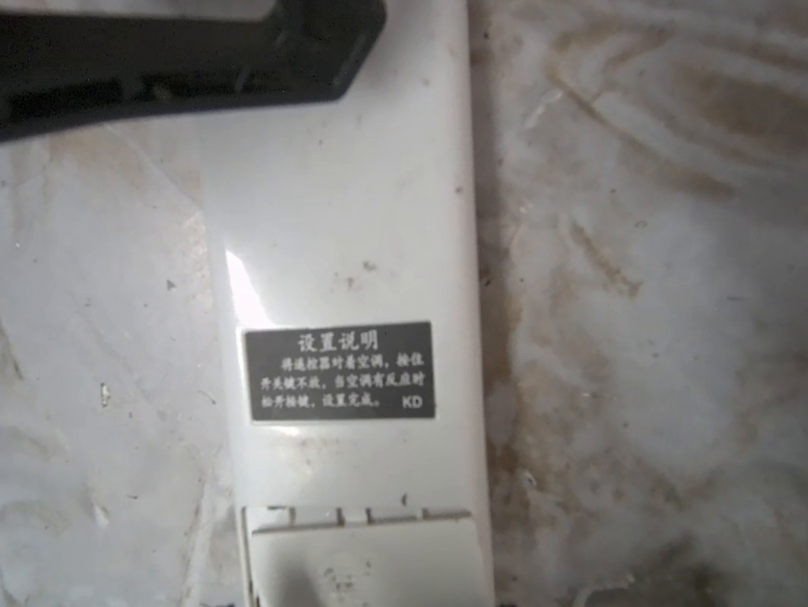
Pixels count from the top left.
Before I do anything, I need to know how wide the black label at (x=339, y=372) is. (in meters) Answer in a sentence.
The black label at (x=339, y=372) is roughly 0.017 meters across.
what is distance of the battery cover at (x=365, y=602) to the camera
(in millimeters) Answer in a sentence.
The distance between the lens and the battery cover at (x=365, y=602) is 102 millimeters.
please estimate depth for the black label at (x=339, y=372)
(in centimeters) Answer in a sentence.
Relative to the camera, the black label at (x=339, y=372) sits at a depth of 9.8 centimeters.
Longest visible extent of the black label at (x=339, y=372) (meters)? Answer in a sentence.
Measured end to end, the black label at (x=339, y=372) is approximately 0.037 meters.
